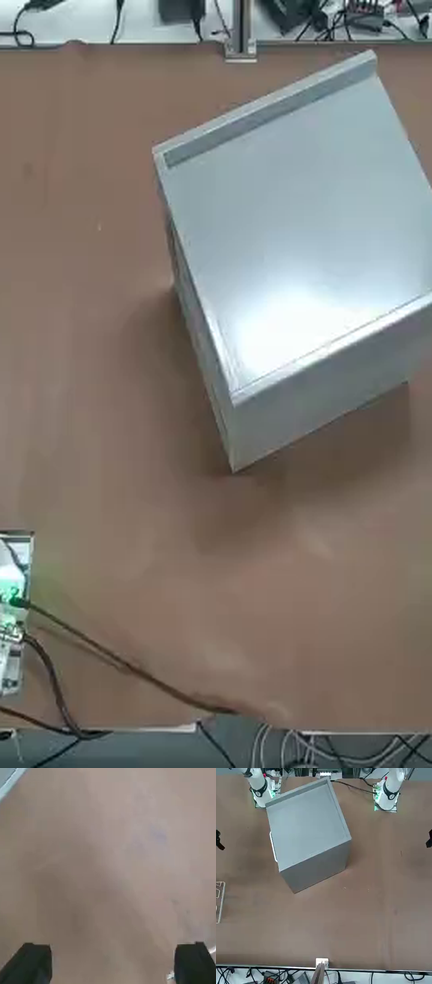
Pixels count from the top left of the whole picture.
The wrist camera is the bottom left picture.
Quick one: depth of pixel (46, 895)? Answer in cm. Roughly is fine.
approx. 57 cm
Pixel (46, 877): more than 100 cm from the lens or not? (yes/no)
no
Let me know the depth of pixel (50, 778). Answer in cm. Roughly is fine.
approx. 54 cm
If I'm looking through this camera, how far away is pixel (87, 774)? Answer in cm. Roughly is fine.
approx. 54 cm
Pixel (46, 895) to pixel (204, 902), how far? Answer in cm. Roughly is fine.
approx. 31 cm
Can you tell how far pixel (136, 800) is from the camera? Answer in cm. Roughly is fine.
approx. 54 cm
